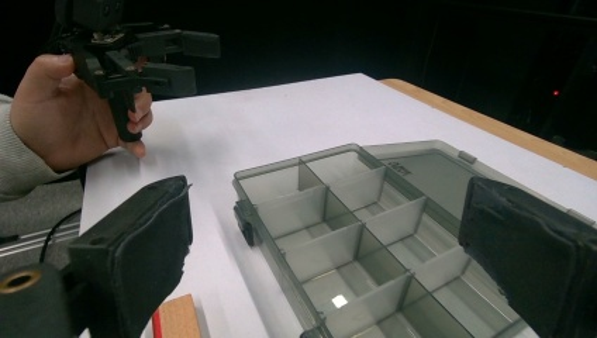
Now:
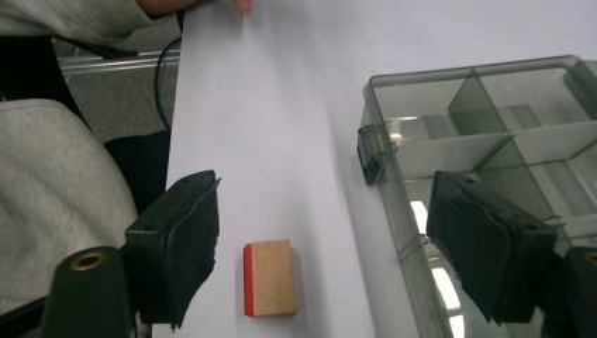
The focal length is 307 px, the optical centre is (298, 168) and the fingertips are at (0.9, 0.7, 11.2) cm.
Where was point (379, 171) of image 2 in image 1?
[252, 229]
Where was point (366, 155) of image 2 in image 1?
[241, 220]
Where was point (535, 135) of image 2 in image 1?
[344, 185]
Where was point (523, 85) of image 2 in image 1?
[337, 165]
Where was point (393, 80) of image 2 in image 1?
[250, 173]
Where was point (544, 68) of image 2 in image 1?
[342, 152]
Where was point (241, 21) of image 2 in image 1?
[138, 163]
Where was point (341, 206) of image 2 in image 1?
[233, 267]
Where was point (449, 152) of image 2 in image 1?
[297, 207]
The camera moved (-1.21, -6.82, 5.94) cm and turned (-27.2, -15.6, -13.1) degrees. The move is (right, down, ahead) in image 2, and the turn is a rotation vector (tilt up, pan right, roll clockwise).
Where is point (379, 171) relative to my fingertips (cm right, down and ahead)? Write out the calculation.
Match in image 1: (252, 229)
Lens distortion: small
With the camera's turn undone = (252, 229) rotated by (27.2, 15.6, 13.1) degrees = (341, 78)
Disparity in y = 78 - 171 = -93 px
Pixels from centre = 78 - 168 = -90 px
Depth = (focal length × move down - pixels from centre × move ahead) / disparity = (307 × (-6.82) - (-90) × 5.94) / (-93) = (-2093.74 - (-534.6)) / (-93) = -1559.14 / (-93) = 16.8 cm
Right of the camera = (x - centre x) × depth / focal length = (379 - 298) × 16.8 / 307 = 4.4 cm
Down from the camera = (y - centre y) × depth / focal length = (171 - 168) × 16.8 / 307 = 0.2 cm
Offset = (right, down, depth) - fingertips = (4.4, 0.2, 16.8) - (0.9, 0.7, 11.2) = (3.5, -0.5, 5.6) cm
Is that point where the fingertips would close? no
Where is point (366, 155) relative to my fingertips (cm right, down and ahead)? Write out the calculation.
Match in image 1: (241, 220)
Lens distortion: small
With the camera's turn undone = (241, 220) rotated by (27.2, 15.6, 13.1) degrees = (332, 66)
Disparity in y = 66 - 155 = -89 px
Pixels from centre = 66 - 168 = -102 px
Depth = (focal length × move down - pixels from centre × move ahead) / disparity = (307 × (-6.82) - (-102) × 5.94) / (-89) = (-2093.74 - (-605.88)) / (-89) = -1487.86 / (-89) = 16.7 cm
Right of the camera = (x - centre x) × depth / focal length = (366 - 298) × 16.7 / 307 = 3.7 cm
Down from the camera = (y - centre y) × depth / focal length = (155 - 168) × 16.7 / 307 = -0.7 cm
Offset = (right, down, depth) - fingertips = (3.7, -0.7, 16.7) - (0.9, 0.7, 11.2) = (2.8, -1.4, 5.5) cm
Is that point where the fingertips would close? no
